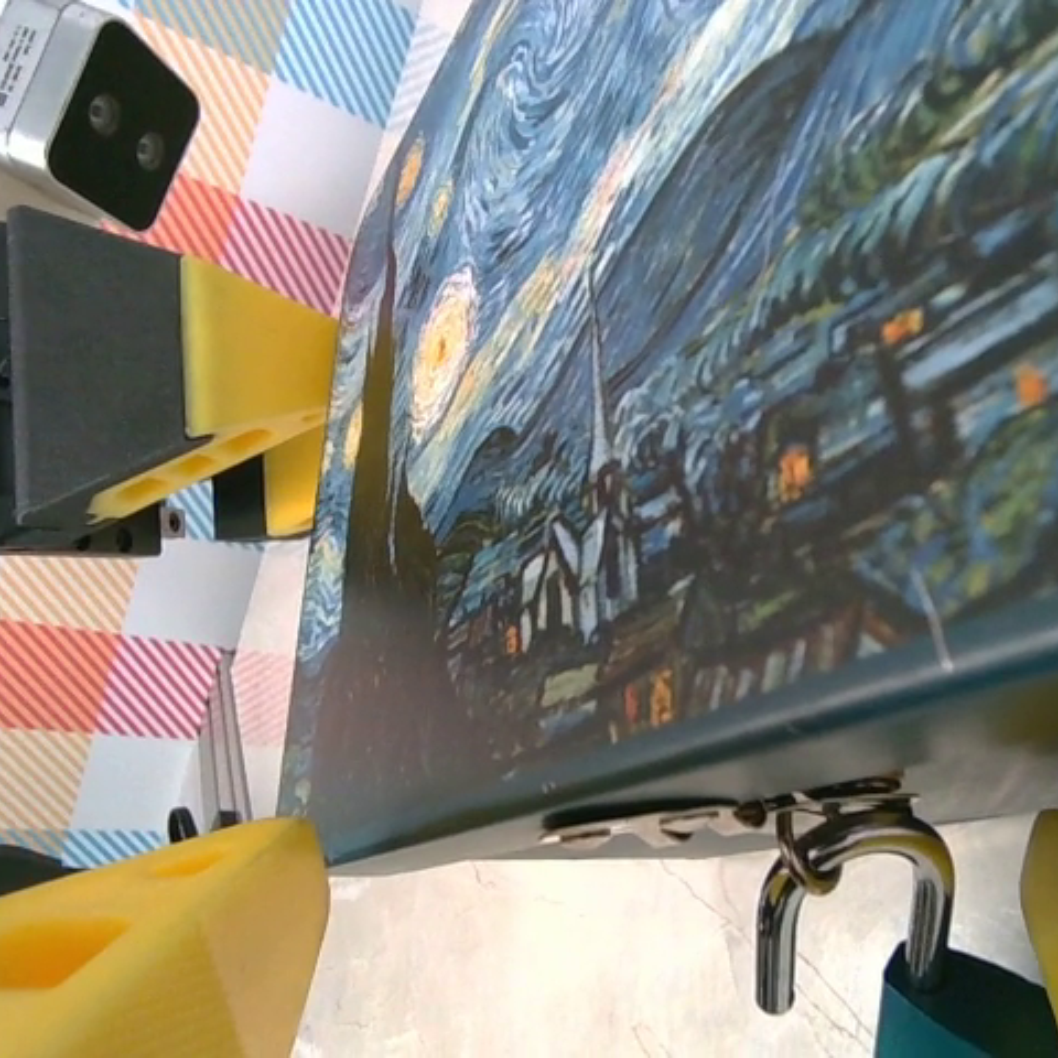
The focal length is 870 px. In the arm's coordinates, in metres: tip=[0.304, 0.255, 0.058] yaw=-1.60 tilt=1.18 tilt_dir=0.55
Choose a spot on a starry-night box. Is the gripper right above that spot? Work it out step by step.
Starry-night box: pixel (845, 331)
Where the gripper would land: (671, 858)
Error right in the image ≈ 0.053 m
Error up in the image ≈ 0.025 m
Image right, in the arm's axes = (cos(yaw), sin(yaw)) = (cos(-1.60), sin(-1.60)) = (-0.029, -1.000)
Image up, in the arm's axes = (-sin(yaw), cos(yaw)) = (1.000, -0.029)
Move = error right × image right + error up × image up = 0.053 × (-0.029, -1.000) + 0.025 × (1.000, -0.029) = (0.023, -0.054) m
New position = tip + move = (0.304, 0.255) + (0.023, -0.054) = (0.327, 0.201) m
Length of the move = √(0.023² + (-0.054)²) = 0.059 m
Lined up (within 0.02 m)? 0.059 ≥ 0.02, so no
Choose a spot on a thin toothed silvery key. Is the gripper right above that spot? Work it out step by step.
Thin toothed silvery key: pixel (668, 827)
Where the gripper would land: (671, 858)
Error right in the image ≈ 0.020 m
Error up in the image ≈ 0.001 m
Image right, in the arm's axes = (cos(yaw), sin(yaw)) = (cos(-1.60), sin(-1.60)) = (-0.029, -1.000)
Image up, in the arm's axes = (-sin(yaw), cos(yaw)) = (1.000, -0.029)
Move = error right × image right + error up × image up = 0.020 × (-0.029, -1.000) + 0.001 × (1.000, -0.029) = (0.000, -0.020) m
New position = tip + move = (0.304, 0.255) + (0.000, -0.020) = (0.304, 0.235) m
Length of the move = √(0.000² + (-0.020)²) = 0.02000 m
Lined up (within 0.02 m)? 0.02000 ≥ 0.02, so no
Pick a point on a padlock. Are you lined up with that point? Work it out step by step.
Padlock: pixel (933, 970)
Where the gripper would land: (671, 858)
Error right in the image ≈ 0.013 m
Error up in the image ≈ -0.012 m
Image right, in the arm's axes = (cos(yaw), sin(yaw)) = (cos(-1.60), sin(-1.60)) = (-0.029, -1.000)
Image up, in the arm's axes = (-sin(yaw), cos(yaw)) = (1.000, -0.029)
Move = error right × image right + error up × image up = 0.013 × (-0.029, -1.000) + (-0.012) × (1.000, -0.029) = (-0.012, -0.013) m
New position = tip + move = (0.304, 0.255) + (-0.012, -0.013) = (0.292, 0.242) m
Length of the move = √((-0.012)² + (-0.013)²) = 0.018 m
Lined up (within 0.02 m)? 0.018 < 0.02, so yes
